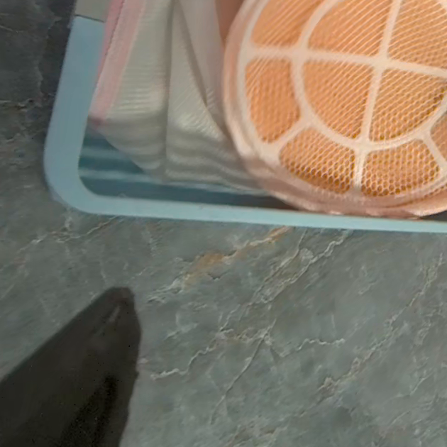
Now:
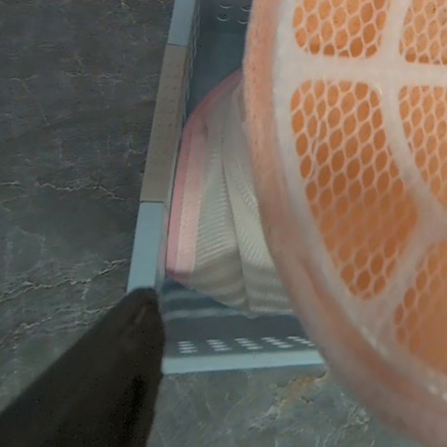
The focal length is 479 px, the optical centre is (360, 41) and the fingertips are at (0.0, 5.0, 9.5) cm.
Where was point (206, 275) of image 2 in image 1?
[125, 130]
